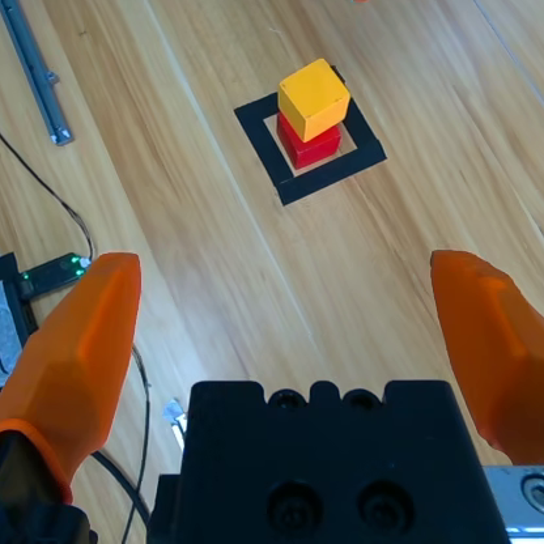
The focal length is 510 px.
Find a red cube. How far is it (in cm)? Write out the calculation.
Pixel: (323, 145)
Opposite edges: (281, 139), (337, 151)
Span in the image = sqrt((337 - 281)**2 + (151 - 139)**2) = 57 px
Actual span ~ 5.0 cm
Distance = focal length * actual span / span in the image = 510 * 5.0 / 57 = 44.7 cm
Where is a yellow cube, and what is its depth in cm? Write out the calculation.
Pixel: (314, 98)
Opposite edges: (286, 118), (342, 81)
Span in the image = sqrt((342 - 286)**2 + (118 - 81)**2) = 67 px
Actual span ~ 5.0 cm
Distance = focal length * actual span / span in the image = 510 * 5.0 / 67 = 38.1 cm
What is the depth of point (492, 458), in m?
0.395
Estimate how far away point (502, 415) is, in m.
0.109
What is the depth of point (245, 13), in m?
0.489
